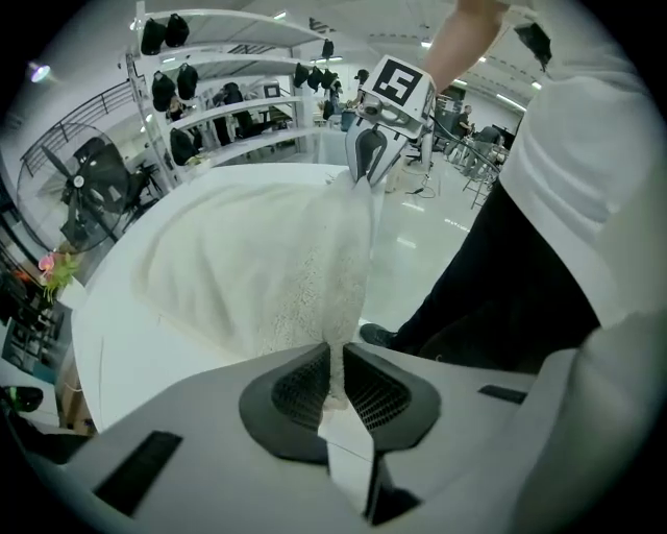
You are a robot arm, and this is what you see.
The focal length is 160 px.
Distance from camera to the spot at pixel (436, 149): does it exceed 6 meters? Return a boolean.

False

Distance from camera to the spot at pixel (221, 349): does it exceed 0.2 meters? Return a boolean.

False

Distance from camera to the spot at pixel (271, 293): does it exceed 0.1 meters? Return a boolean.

True

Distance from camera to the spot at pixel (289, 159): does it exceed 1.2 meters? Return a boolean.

True

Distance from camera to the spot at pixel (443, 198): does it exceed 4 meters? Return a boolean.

False

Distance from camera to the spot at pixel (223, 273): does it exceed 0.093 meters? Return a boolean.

True

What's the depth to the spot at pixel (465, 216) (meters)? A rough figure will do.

1.6

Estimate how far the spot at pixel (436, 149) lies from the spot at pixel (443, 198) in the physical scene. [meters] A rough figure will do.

1.9

